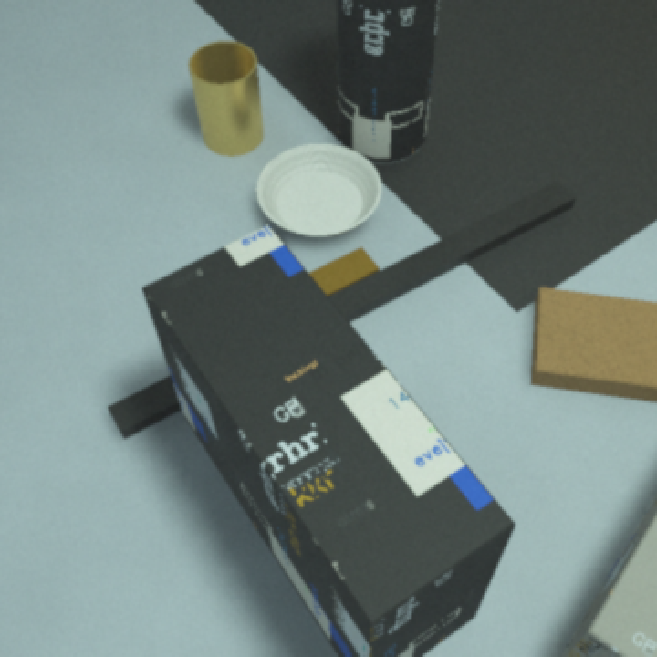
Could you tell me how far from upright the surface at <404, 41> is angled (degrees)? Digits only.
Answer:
0
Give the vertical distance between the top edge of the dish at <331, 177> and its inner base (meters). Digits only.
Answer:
0.012
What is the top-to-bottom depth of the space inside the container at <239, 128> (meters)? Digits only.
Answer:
0.048
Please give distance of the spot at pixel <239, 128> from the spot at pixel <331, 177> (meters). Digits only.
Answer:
0.059
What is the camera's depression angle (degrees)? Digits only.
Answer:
56
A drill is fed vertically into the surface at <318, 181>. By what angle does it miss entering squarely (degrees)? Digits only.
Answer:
1
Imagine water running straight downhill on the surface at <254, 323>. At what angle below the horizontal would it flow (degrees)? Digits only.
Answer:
0
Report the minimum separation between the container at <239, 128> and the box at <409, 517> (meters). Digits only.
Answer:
0.150
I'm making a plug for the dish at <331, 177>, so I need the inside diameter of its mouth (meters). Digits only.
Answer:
0.066
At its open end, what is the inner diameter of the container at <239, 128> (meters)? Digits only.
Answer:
0.035
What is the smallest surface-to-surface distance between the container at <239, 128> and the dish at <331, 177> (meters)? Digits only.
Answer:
0.025
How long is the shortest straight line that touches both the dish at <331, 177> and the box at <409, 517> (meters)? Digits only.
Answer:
0.073
